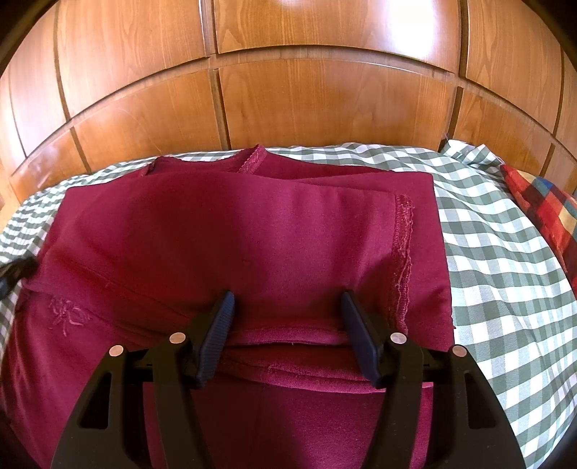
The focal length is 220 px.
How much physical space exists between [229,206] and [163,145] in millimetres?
323

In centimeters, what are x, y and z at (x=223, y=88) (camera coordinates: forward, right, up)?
(26.8, -9.7, 22.8)

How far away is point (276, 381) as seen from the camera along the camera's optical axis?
0.089 metres

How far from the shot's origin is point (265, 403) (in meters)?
0.083

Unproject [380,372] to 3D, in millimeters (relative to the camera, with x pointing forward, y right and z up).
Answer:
(63, 32, -45)

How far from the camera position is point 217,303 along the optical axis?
0.099 meters

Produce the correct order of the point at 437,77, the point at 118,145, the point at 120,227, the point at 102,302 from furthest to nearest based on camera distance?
the point at 118,145, the point at 437,77, the point at 120,227, the point at 102,302

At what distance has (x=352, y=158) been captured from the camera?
0.756 feet

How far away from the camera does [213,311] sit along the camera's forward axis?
0.093m

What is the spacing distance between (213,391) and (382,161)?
25.9 cm

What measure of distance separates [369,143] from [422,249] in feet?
0.857

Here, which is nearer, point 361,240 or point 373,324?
point 373,324

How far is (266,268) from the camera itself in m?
0.120

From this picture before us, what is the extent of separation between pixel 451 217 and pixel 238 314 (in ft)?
0.636

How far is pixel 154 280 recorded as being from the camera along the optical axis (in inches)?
4.56

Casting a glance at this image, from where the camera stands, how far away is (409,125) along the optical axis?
28.4 centimetres

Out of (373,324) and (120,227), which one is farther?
(120,227)
